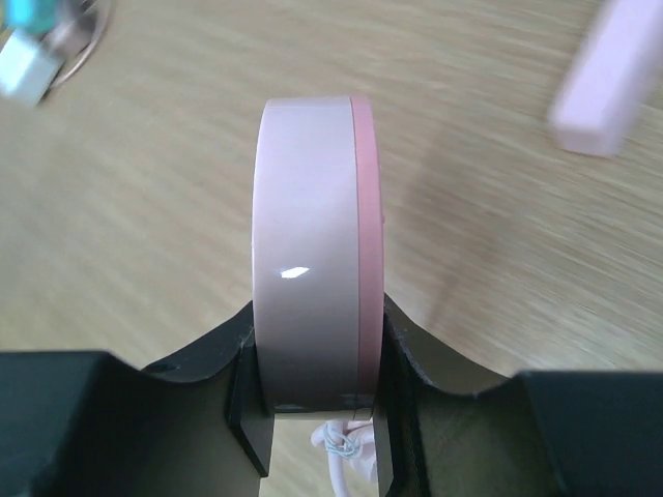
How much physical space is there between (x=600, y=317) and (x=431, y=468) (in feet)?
0.764

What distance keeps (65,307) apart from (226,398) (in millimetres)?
434

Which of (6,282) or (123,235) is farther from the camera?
(6,282)

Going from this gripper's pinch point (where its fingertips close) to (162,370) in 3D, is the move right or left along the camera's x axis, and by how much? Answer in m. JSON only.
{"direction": "left", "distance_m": 0.028}

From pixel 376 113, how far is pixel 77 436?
11.89 inches

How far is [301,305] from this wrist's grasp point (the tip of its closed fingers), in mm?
61

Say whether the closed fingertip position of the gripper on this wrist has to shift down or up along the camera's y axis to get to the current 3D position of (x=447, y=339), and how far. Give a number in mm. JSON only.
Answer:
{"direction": "down", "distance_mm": 44}

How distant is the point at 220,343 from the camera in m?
0.090

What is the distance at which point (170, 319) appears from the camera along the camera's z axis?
1.199 ft

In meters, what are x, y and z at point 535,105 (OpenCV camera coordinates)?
(0.134, -0.095, 0.266)

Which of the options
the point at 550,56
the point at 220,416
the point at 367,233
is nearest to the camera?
the point at 220,416

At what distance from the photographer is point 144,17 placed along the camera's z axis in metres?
0.403

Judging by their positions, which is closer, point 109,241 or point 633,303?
point 633,303

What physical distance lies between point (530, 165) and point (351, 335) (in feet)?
0.745

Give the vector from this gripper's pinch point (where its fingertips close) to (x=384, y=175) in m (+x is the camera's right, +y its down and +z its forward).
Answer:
(0.041, -0.072, 0.152)

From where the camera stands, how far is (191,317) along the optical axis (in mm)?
357

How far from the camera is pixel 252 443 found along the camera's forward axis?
89 millimetres

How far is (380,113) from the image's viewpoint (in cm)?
30.6

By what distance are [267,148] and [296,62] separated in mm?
274

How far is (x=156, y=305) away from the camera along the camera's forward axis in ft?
1.223

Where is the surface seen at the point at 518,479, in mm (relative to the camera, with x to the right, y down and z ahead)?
(17, 22, 38)

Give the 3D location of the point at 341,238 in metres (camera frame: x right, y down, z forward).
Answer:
(0.002, -0.002, 0.088)

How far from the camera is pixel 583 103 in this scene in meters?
0.217

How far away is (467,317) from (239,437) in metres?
0.222

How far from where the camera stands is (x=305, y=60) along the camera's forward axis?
0.332 meters

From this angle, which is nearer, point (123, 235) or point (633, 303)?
point (633, 303)

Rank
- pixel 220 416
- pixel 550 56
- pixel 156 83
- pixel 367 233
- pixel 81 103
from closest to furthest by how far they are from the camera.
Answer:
pixel 220 416 → pixel 367 233 → pixel 550 56 → pixel 156 83 → pixel 81 103
